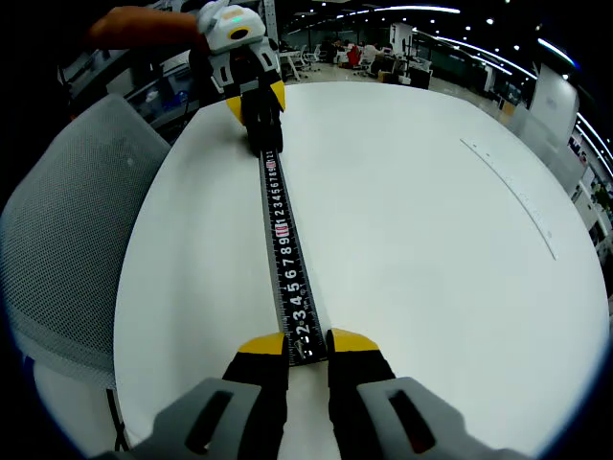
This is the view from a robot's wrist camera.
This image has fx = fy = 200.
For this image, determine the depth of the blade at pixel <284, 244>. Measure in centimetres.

15.7 centimetres

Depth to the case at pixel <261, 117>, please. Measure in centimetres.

21.2 centimetres

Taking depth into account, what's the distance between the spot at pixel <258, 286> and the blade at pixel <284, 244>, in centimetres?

3.9 centimetres

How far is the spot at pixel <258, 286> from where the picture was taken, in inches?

6.0 inches

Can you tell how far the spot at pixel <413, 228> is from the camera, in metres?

0.176 metres

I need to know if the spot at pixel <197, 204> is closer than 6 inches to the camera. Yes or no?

no

